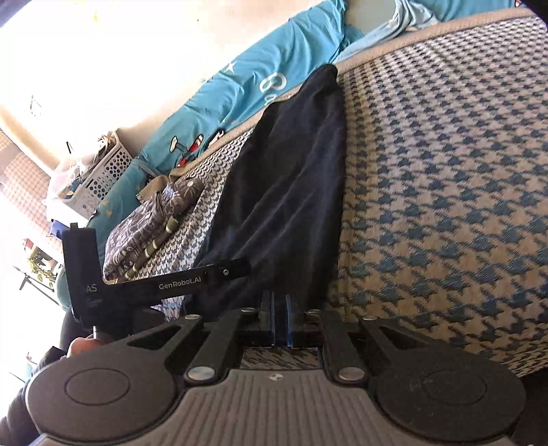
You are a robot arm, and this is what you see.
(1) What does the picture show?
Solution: A black gripper is by a dark cloth on a patterned fabric surface, with teal floral fabric and a white basket further back.
(2) Figure out whether the point at (284, 192) or the white laundry basket at (99, 178) is nearer the camera. Reply in plain English.
Solution: Between the point at (284, 192) and the white laundry basket at (99, 178), the nearer to the camera turns out to be the point at (284, 192).
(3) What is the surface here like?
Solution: It is a broad, soft surface covered in fabric with a small, dark, repeating pattern.
(4) Is the distance from the camera to pixel (60, 288) smaller than the distance from the camera to pixel (359, 125)? Return a boolean.
Solution: False
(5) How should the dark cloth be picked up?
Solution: Pinch a loose fold or edge of it and lift slowly, taking care not to catch the patterned fabric underneath.
